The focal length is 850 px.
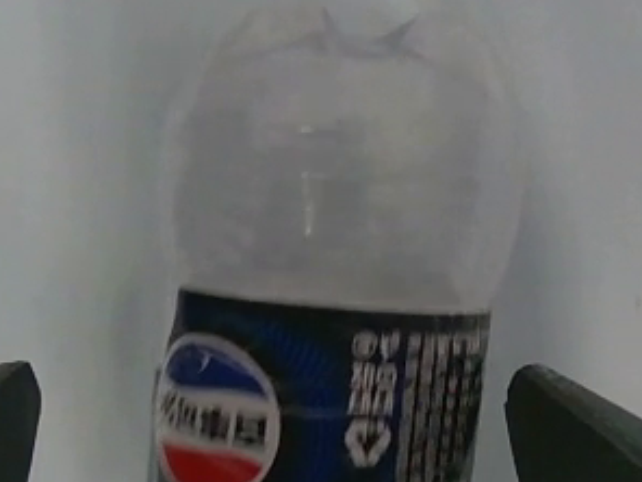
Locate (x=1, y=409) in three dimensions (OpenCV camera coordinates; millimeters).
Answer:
(-50, 26, 128)

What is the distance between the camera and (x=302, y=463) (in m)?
0.124

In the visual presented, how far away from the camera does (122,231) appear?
0.623 ft

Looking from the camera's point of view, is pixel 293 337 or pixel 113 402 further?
pixel 113 402

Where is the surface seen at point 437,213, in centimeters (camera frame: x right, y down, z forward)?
(1.7, -0.4, 12.7)

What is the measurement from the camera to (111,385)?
18.8 centimetres

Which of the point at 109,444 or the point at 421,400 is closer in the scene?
the point at 421,400

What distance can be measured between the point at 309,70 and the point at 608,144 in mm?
74

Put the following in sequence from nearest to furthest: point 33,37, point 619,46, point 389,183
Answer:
point 389,183
point 619,46
point 33,37

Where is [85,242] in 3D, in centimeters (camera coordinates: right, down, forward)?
(-5.4, 0.0, 19.1)

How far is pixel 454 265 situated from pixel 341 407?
0.028 metres

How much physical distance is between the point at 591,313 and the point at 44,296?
119 millimetres

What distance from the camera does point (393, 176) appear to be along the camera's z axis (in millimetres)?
124

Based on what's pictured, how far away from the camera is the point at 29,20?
0.198 metres

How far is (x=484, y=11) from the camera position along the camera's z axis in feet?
0.587

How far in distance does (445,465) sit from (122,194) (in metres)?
0.099

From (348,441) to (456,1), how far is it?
10.0 cm

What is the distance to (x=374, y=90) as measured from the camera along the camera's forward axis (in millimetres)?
125

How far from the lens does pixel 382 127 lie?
0.409 feet

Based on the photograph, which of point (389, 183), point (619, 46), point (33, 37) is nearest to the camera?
point (389, 183)

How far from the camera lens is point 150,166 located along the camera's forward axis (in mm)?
190

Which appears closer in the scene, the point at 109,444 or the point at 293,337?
the point at 293,337
